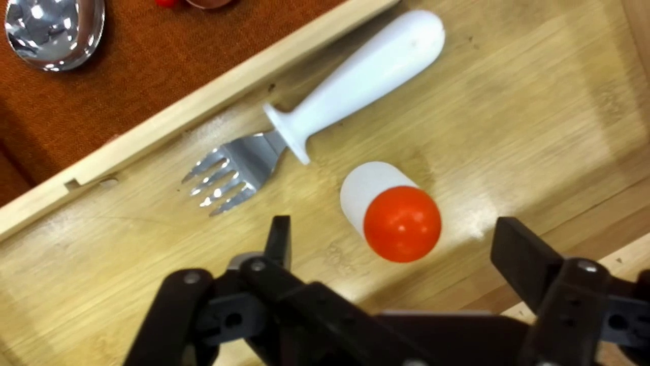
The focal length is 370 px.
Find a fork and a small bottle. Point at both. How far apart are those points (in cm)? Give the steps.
Fork: at (402, 49), depth: about 15.6 cm
Small bottle: at (391, 212), depth: about 13.0 cm
Gap in the image plane: about 6.7 cm
Depth gap = 15.6 - 13.0 = 2.6 cm
Total distance = sqrt(gap in the image plane^2 + depth gap^2) = sqrt(6.7^2 + 2.6^2) = 7.2 cm
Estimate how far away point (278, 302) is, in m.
0.095
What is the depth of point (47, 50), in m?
0.254
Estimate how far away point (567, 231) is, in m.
0.192
